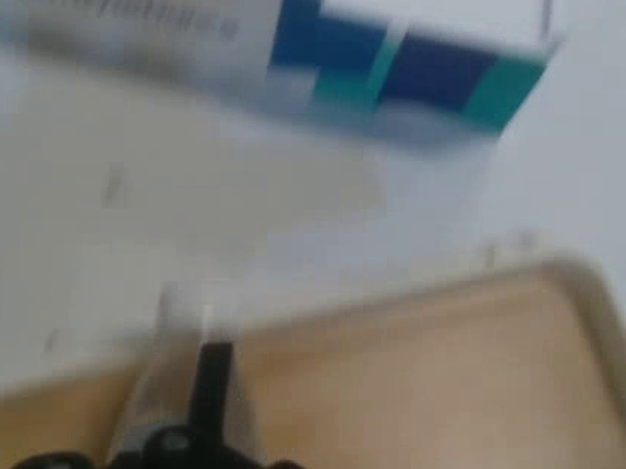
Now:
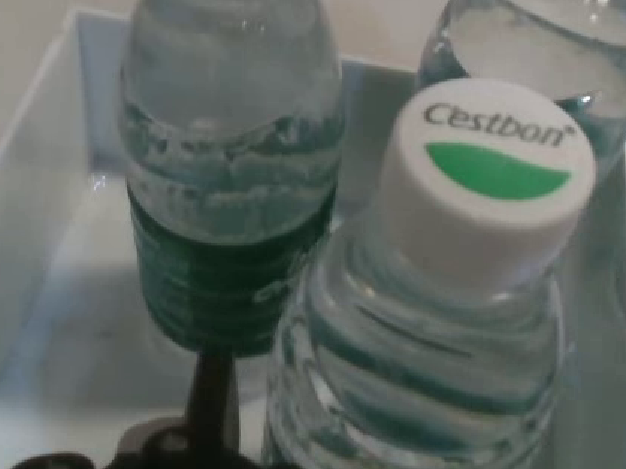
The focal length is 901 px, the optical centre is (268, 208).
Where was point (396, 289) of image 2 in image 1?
out of view
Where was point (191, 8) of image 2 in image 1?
out of view
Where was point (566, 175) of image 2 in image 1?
out of view
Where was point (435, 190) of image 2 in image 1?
out of view
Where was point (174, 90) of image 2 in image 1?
out of view
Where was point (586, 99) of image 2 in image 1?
out of view
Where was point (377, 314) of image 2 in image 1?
out of view
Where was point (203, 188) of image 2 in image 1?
out of view
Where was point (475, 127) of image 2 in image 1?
out of view
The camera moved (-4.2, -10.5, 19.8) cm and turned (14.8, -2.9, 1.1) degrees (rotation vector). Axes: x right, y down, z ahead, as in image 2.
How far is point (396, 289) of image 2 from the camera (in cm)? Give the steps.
Match in image 1: out of view, so can't triangulate
Depth by eye ≈ 15.2 cm
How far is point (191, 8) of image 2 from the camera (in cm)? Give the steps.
Match in image 1: out of view, so can't triangulate
Depth by eye ≈ 19.4 cm
